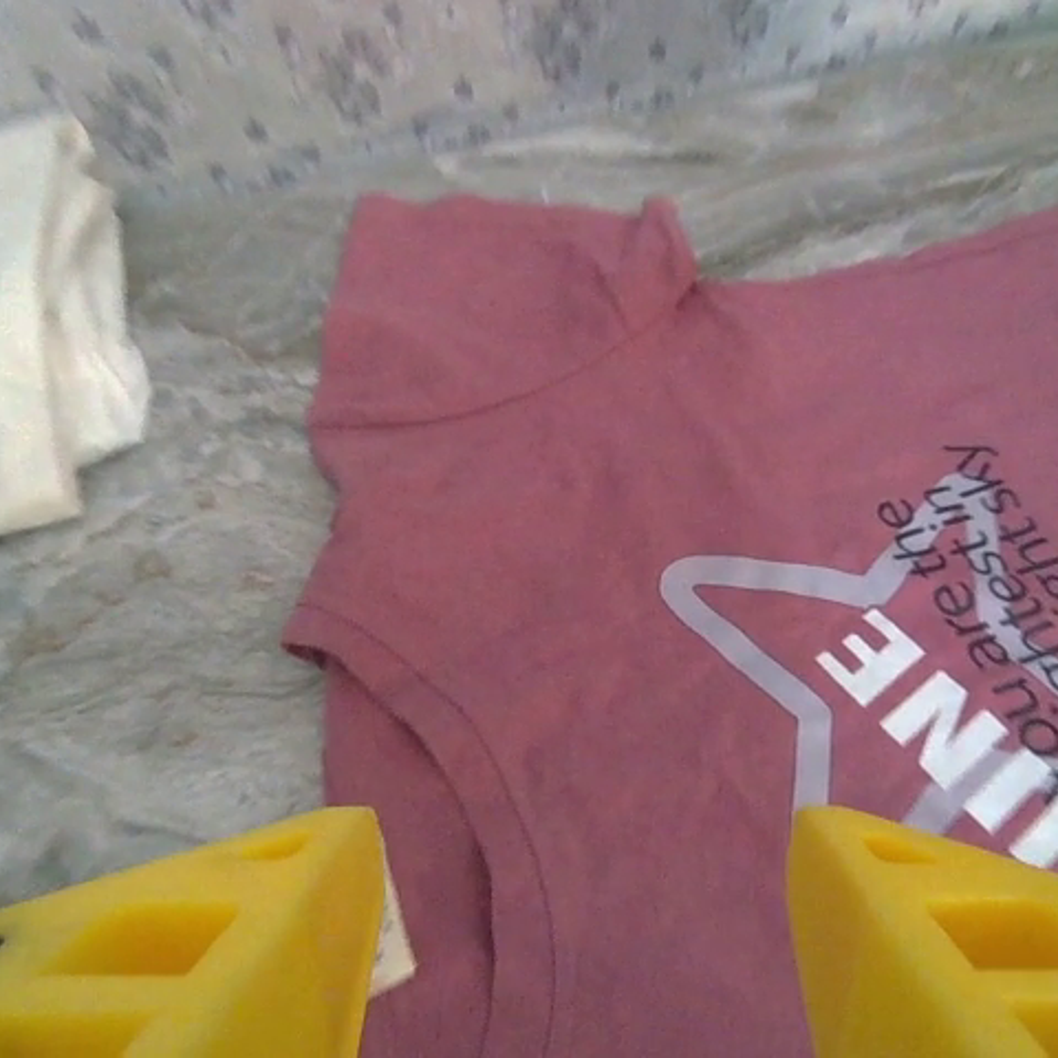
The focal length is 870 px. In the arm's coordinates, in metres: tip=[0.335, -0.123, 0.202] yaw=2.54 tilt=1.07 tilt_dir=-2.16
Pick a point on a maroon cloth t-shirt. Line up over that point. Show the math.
Maroon cloth t-shirt: pixel (695, 556)
Spot straight below the gripper: (598, 1035)
Error right in the picture ≈ 0.038 m
Error up in the picture ≈ 0.157 m
Picture right, in the arm's axes = (cos(yaw), sin(yaw)) = (cos(2.54), sin(2.54)) = (-0.824, 0.566)
Picture up, in the arm's axes = (-sin(yaw), cos(yaw)) = (-0.566, -0.824)
Move = error right × picture right + error up × picture up = 0.038 × (-0.824, 0.566) + 0.157 × (-0.566, -0.824) = (-0.120, -0.108) m
Goal = tip + move = (0.335, -0.123) + (-0.120, -0.108) = (0.215, -0.231) m
Length of the move = √((-0.120)² + (-0.108)²) = 0.161 m
Lined up already (within 0.02 m)? 0.161 ≥ 0.02, so no
